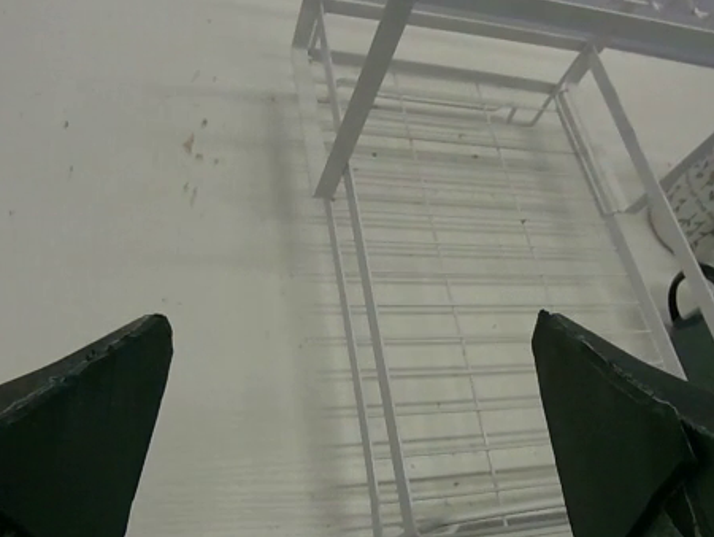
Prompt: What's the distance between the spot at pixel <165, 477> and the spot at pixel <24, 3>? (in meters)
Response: 0.429 m

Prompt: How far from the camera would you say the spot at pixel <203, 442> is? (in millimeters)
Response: 398 mm

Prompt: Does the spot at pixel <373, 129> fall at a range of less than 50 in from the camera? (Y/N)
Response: Y

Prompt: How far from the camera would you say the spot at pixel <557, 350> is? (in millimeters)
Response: 134 mm

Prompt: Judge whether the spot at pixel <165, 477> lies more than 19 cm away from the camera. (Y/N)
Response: Y

